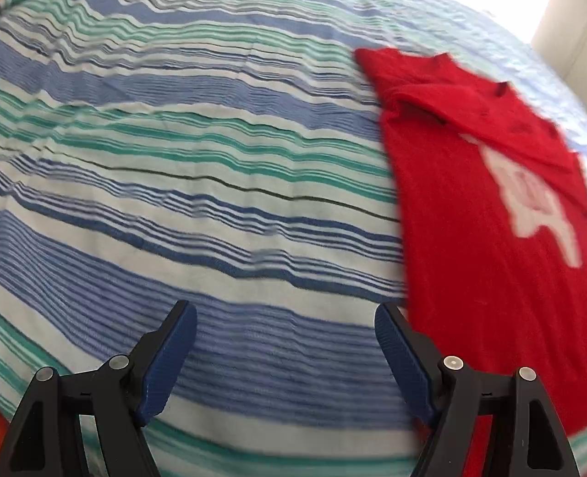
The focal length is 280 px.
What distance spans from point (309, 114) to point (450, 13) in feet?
3.118

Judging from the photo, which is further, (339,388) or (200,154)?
(200,154)

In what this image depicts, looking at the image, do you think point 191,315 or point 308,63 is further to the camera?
point 308,63

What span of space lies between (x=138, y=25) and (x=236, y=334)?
1.398 ft

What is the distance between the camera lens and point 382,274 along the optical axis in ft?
0.472

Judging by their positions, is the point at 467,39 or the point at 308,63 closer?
the point at 308,63

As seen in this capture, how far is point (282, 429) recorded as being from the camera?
9.7cm

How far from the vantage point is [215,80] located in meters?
0.220

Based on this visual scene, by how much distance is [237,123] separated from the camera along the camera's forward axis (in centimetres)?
19.2

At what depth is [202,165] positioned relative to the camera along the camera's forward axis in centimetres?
16.8

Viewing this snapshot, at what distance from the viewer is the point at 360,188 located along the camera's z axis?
17.3cm

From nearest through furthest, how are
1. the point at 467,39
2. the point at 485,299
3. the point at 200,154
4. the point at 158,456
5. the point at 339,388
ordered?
the point at 158,456 < the point at 339,388 < the point at 485,299 < the point at 200,154 < the point at 467,39

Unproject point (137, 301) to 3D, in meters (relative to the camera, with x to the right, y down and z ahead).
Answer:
(-0.073, 0.030, 0.117)

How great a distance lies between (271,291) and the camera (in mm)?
131

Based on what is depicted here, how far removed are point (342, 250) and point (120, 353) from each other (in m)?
0.121

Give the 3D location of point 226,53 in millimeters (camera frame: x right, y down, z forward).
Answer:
(-70, -195, 248)

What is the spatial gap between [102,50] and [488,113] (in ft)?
1.589

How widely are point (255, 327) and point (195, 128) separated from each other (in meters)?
0.146

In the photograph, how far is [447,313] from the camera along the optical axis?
0.133 metres

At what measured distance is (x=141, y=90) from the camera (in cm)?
20.7

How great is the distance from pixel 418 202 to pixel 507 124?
23.5 centimetres

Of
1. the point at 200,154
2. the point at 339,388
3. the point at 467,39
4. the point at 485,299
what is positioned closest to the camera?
the point at 339,388

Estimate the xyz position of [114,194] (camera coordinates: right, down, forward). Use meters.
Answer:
(-0.110, -0.027, 0.149)
